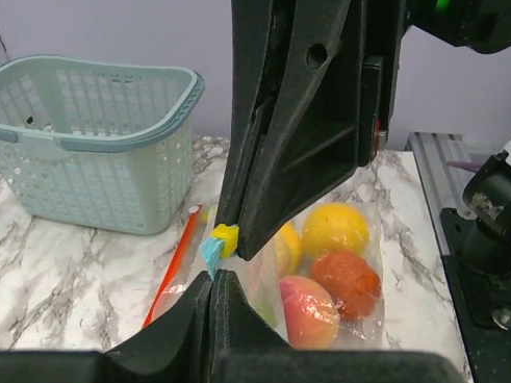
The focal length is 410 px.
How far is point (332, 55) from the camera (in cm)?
14.9
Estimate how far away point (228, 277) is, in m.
0.133
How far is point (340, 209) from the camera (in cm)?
49.0
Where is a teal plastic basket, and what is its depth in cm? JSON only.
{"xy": [86, 139], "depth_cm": 43.7}
